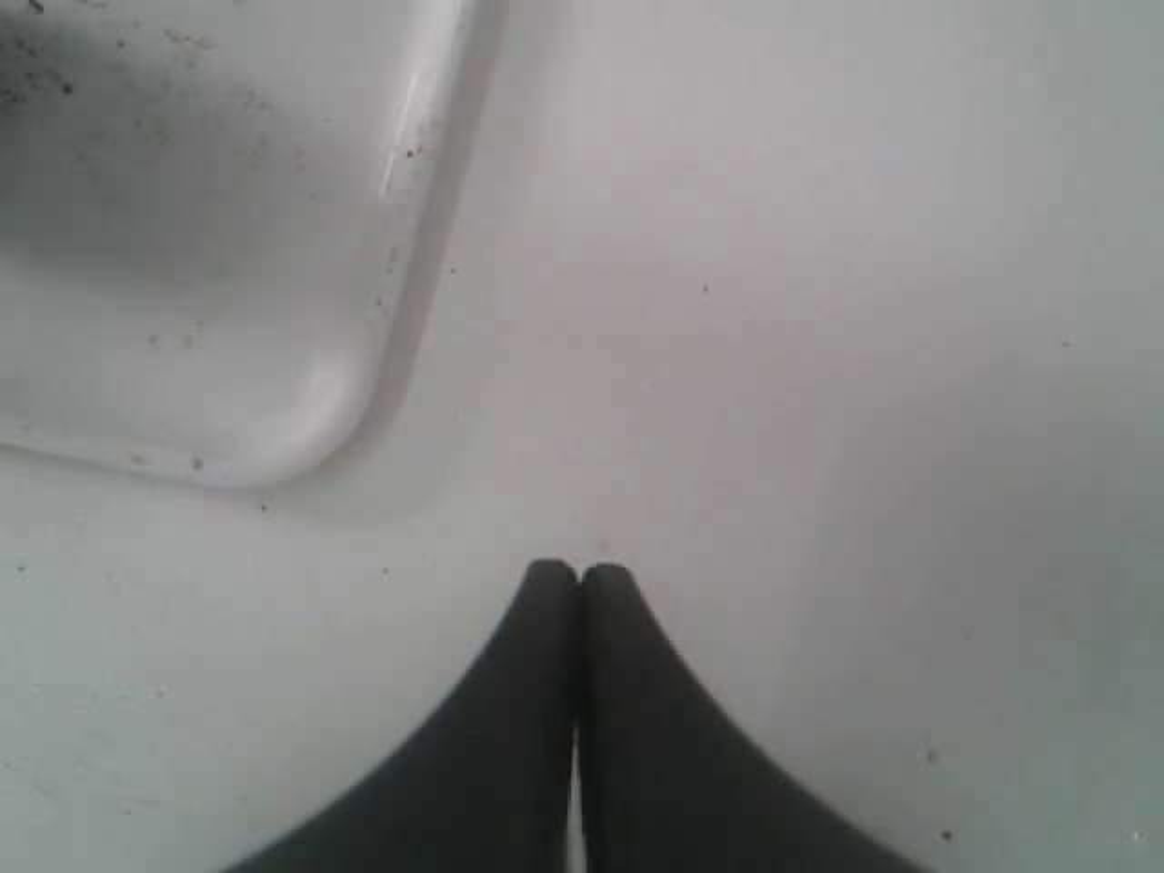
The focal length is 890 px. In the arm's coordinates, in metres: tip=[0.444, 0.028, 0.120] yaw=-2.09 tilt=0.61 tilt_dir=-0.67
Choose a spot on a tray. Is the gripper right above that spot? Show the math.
Tray: at (215, 162)
Spot straight below the gripper: (520, 630)
Error right in the picture ≈ -0.087 m
Error up in the picture ≈ 0.123 m
Picture right, in the arm's axes = (cos(yaw), sin(yaw)) = (cos(-2.09), sin(-2.09)) = (-0.496, -0.868)
Picture up, in the arm's axes = (-sin(yaw), cos(yaw)) = (0.868, -0.496)
Move = error right · picture right + error up · picture up = -0.087 · (-0.496, -0.868) + 0.123 · (0.868, -0.496) = (0.150, 0.015) m
New position = tip + move = (0.444, 0.028) + (0.150, 0.015) = (0.594, 0.043) m
Length of the move = √(0.150² + 0.015²) = 0.151 m
Lined up (within 0.02 m)? 0.151 ≥ 0.02, so no
